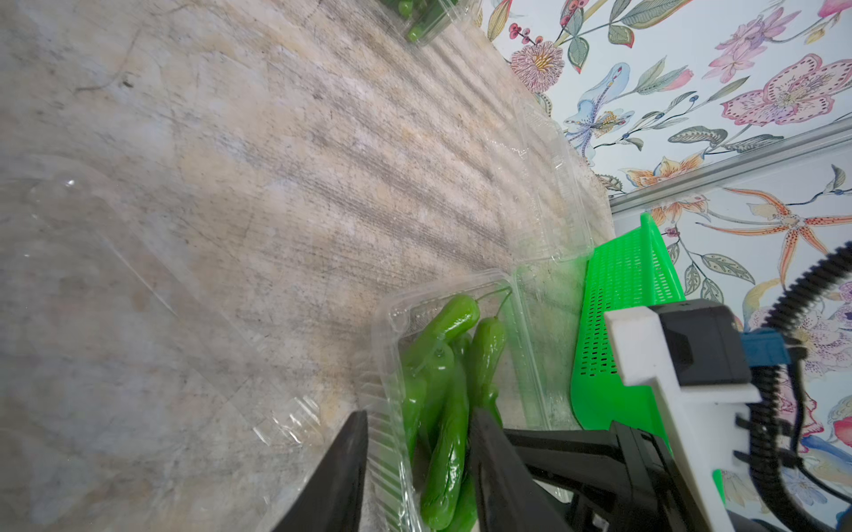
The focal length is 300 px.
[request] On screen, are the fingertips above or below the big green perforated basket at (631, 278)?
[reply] The fingertips appear below the big green perforated basket at (631, 278) in the frame.
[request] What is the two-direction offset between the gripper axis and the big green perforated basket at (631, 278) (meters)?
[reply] To center the big green perforated basket at (631, 278) on the tool axis, the gripper moves 0.281 meters right and 0.113 meters down.
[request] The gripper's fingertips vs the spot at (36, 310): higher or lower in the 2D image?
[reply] The gripper's fingertips are lower in the 2D image.
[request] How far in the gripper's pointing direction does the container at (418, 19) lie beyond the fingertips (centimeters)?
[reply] Projected onto the approach axis, the distance from the fingertips to the container at (418, 19) comes to 28.6 centimeters.
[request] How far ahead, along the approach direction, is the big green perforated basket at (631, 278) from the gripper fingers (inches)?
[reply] For the fingertips to be even with the big green perforated basket at (631, 278), the arm must advance 11.2 inches.
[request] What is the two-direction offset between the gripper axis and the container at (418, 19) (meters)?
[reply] To line the gripper up with the container at (418, 19) in its own frame, it should move 0.003 meters left and 0.151 meters up.
